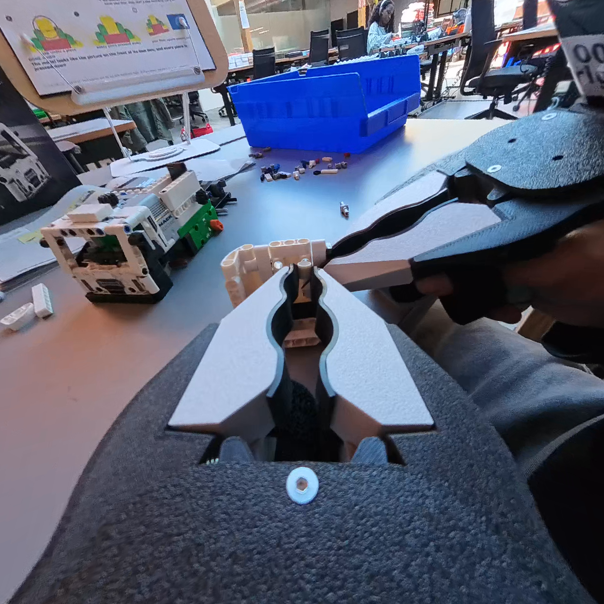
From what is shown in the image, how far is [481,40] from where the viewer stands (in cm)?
227.4

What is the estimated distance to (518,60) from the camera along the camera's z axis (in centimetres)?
227.5

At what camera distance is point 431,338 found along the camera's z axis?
1.083 feet

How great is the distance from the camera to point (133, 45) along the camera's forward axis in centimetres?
44.9

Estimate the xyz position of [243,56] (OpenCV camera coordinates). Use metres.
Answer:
(-1.017, -4.305, 4.645)

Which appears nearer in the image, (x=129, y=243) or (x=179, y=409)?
(x=179, y=409)

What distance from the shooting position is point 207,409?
0.223ft

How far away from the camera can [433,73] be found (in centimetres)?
397.1

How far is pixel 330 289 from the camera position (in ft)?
0.38

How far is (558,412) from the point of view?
21.6cm

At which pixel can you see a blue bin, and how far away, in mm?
(325, 105), 405 mm

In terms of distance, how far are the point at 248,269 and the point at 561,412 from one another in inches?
10.90

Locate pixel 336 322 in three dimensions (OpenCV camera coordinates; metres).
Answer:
(0.013, 0.007, 0.098)

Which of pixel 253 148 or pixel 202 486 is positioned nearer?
pixel 202 486

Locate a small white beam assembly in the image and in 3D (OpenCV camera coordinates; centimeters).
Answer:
(264, 264), at (-2.1, -2.1, 15.2)

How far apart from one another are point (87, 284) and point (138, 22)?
520mm

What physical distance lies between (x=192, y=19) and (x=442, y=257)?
0.67 metres

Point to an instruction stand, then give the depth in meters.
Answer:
(94, 37), 0.428 meters

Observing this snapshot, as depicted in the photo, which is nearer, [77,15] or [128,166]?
[77,15]

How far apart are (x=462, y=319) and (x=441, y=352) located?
0.20 m
